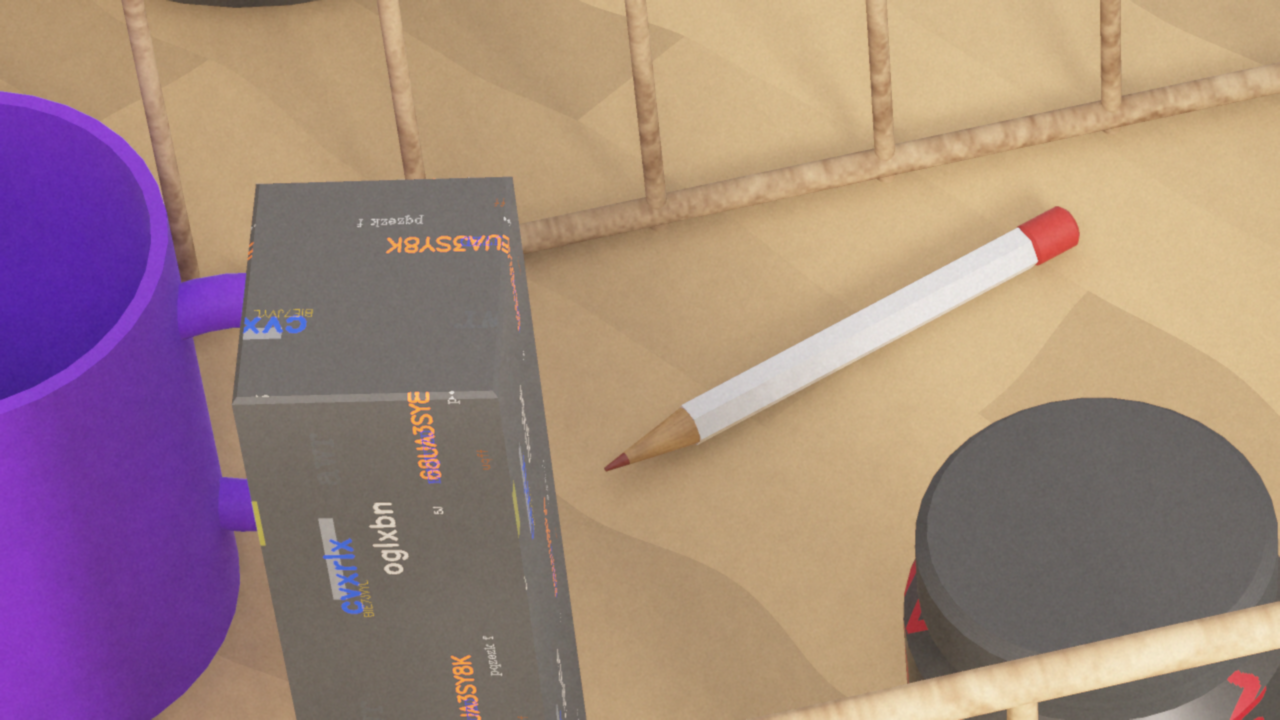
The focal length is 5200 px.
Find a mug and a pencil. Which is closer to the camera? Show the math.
Mug: at (104, 433), depth ≈ 91.9 cm
Pencil: at (858, 335), depth ≈ 101.6 cm
Compare the depths: 91.9 < 101.6
Answer: mug
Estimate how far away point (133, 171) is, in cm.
93.6
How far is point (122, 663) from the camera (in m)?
0.961
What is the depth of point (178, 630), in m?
0.968
